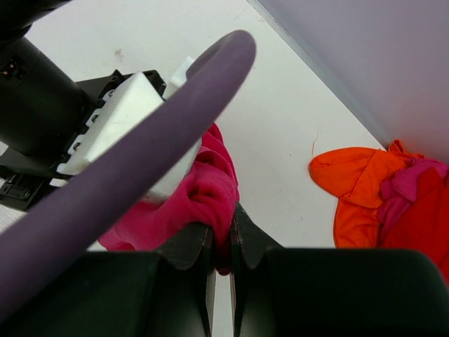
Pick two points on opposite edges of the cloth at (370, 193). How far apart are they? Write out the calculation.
Real size: about 18.3 cm
Endpoints: (363, 148), (378, 240)
Size in the image = sqrt((378 - 363)^2 + (240 - 148)^2) = 93 px
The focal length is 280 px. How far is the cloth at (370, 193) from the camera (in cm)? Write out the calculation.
Distance = focal length * real size / size in the image = 280 * 18.3 / 93 = 55.1 cm
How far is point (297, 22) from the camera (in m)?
0.537
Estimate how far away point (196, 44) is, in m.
0.499
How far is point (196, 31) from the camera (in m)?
0.501
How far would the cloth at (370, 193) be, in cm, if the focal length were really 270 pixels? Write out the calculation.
Distance = focal length * real size / size in the image = 270 * 18.3 / 93 = 53.1 cm
